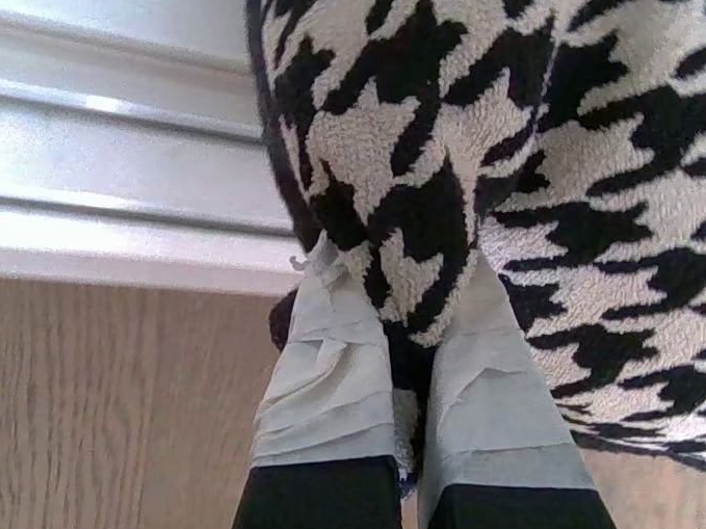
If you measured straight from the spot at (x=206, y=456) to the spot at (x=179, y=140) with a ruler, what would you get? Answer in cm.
20.0 centimetres
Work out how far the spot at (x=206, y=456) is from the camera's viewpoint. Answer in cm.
41.0 centimetres
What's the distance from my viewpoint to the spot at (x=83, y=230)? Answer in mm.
302 millimetres
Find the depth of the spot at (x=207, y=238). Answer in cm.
32.7 centimetres
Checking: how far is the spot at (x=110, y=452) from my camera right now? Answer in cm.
38.4 centimetres
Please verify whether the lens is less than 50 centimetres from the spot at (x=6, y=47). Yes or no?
yes
